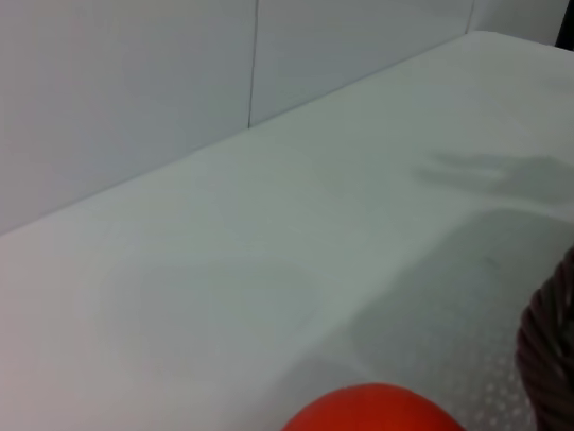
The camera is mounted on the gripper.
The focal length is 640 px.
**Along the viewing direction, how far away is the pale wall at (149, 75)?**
roughly 42.2 cm

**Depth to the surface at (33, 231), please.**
roughly 39.4 cm

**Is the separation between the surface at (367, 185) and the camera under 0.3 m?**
no

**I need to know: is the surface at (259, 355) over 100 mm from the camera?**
yes

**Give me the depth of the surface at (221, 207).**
roughly 43.1 cm

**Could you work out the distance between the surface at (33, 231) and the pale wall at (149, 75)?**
roughly 12.4 cm

